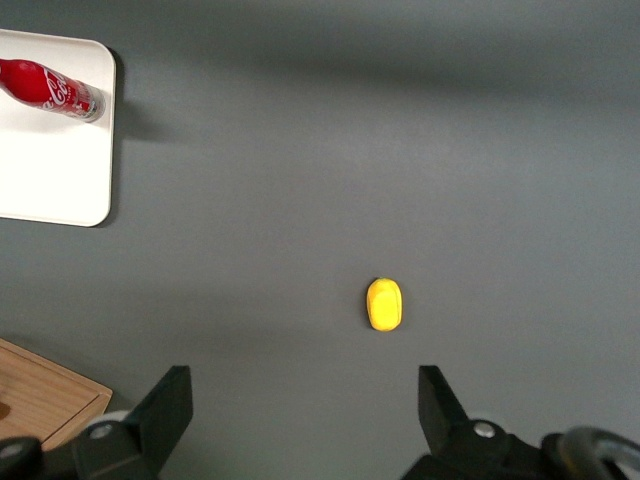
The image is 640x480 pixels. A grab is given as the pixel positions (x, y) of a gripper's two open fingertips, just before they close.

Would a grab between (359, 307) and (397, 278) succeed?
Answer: Yes

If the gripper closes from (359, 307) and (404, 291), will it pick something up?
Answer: Yes

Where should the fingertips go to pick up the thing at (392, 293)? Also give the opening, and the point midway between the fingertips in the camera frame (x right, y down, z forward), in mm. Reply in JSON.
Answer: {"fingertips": [[359, 304], [405, 299]], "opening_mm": 69, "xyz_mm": [87, 93, 582]}

